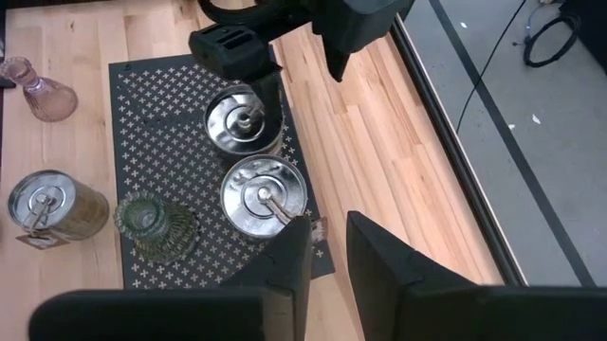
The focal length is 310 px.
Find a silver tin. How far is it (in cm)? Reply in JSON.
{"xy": [264, 189], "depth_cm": 27.1}
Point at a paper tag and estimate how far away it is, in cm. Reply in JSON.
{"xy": [45, 242], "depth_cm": 39.7}
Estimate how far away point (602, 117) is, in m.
1.816
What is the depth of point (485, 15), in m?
2.034
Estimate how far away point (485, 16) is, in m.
2.030
